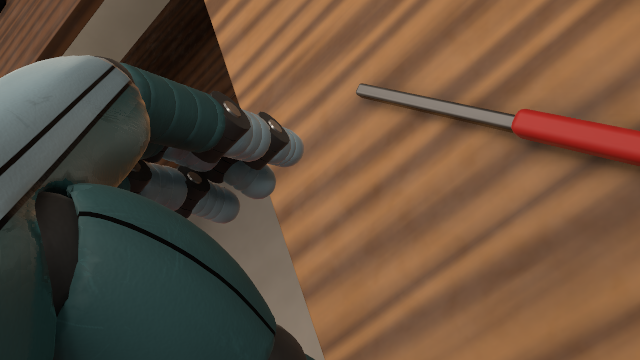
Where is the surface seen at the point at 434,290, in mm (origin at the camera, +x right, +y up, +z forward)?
(77, -75, 410)

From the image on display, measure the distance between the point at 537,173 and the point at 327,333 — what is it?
0.634ft

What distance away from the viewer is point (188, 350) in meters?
0.081

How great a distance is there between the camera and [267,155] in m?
0.170

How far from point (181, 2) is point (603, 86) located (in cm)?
187.8

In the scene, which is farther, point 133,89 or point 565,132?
point 565,132

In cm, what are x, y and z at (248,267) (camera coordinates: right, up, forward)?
(-22.3, -27.3, 189.8)

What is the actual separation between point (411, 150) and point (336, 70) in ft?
0.424

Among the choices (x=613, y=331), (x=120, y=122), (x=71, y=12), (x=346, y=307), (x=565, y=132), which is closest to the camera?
(x=120, y=122)

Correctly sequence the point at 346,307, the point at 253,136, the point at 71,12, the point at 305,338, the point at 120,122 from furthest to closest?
the point at 305,338, the point at 71,12, the point at 346,307, the point at 253,136, the point at 120,122

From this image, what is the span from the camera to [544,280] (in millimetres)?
362

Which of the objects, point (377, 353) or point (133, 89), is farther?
point (377, 353)

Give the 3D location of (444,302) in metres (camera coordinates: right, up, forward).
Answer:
(0.082, -0.081, 0.402)

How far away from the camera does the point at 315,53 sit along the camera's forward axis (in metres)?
0.579

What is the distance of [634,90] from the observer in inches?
14.27

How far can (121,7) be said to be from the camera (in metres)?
2.594

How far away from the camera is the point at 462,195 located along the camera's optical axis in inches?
16.50

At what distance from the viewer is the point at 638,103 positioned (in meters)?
0.359

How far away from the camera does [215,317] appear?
8.3 cm

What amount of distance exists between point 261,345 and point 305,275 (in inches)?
16.08

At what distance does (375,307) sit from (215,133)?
1.041 feet

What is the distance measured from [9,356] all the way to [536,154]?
372 mm
